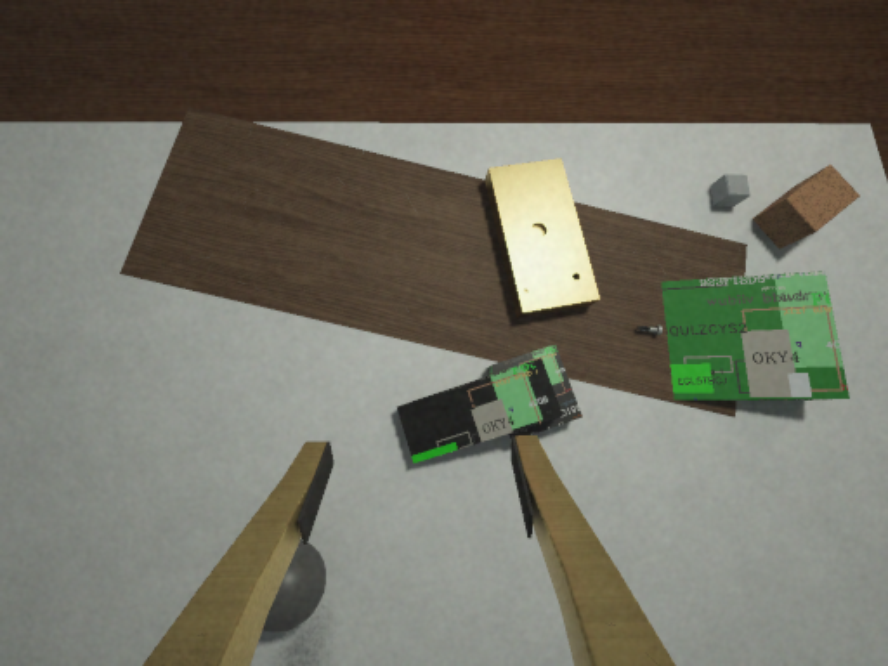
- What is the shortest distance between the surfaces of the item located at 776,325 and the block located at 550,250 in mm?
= 83
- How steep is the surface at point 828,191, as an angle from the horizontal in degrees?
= 0
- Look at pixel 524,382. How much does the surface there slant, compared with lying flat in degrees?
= 15
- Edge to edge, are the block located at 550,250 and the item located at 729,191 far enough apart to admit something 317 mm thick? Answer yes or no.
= No
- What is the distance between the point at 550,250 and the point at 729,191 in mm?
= 221
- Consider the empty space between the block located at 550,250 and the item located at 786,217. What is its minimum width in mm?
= 221
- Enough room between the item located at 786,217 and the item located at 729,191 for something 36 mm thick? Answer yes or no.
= No
